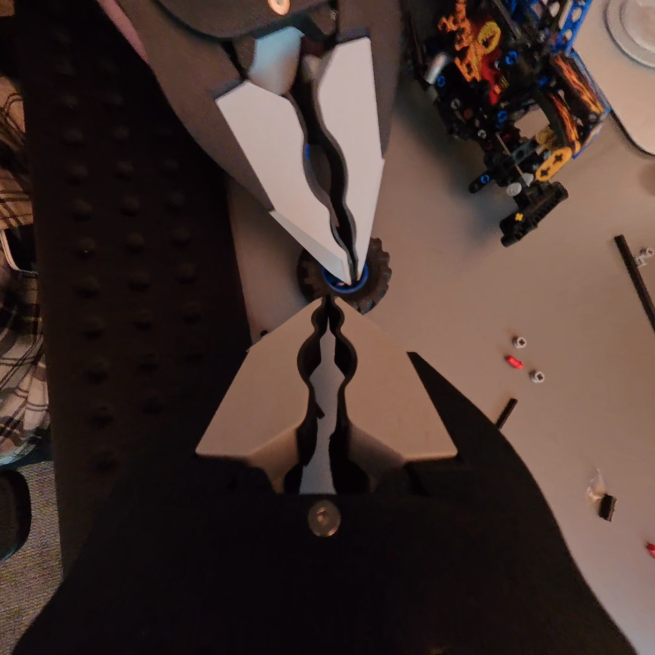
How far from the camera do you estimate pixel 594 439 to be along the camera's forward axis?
191 millimetres

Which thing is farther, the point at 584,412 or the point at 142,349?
the point at 584,412

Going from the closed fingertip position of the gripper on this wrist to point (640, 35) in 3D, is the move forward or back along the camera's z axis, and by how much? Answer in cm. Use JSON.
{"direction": "forward", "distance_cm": 9.4}

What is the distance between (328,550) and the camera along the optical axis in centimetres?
4.5

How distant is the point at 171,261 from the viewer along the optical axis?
15.0 centimetres

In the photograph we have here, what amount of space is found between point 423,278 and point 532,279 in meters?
0.086

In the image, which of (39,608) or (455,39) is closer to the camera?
(455,39)

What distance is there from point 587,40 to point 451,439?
1.294 feet

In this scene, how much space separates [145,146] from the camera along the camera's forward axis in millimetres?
157

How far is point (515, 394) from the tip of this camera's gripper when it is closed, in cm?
14.7

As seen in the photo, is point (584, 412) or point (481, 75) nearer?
point (481, 75)

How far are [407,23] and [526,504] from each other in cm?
24.9

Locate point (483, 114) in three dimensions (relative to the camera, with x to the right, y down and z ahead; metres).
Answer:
(0.098, -0.133, 0.172)

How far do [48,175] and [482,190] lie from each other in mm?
276

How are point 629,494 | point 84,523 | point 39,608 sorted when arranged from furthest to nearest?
point 39,608, point 629,494, point 84,523

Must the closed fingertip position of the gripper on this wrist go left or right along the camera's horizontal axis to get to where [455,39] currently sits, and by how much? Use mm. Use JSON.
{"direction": "right", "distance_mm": 70}

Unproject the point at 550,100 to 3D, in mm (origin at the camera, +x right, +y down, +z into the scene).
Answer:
(113, -115, 139)

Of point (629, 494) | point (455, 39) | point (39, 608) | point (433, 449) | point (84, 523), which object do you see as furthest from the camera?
point (39, 608)

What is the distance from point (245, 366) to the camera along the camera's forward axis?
89 mm

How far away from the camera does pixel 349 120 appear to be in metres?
0.114

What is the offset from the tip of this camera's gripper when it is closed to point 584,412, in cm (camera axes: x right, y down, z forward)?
(18.0, 7.5, 4.1)

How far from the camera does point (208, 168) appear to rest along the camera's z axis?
0.548ft

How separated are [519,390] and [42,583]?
1.153 metres

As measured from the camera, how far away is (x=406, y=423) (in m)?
0.071

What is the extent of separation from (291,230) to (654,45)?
39.2cm

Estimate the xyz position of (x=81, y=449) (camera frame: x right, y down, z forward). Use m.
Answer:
(-0.116, 0.058, 0.130)

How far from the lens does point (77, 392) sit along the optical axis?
0.438ft
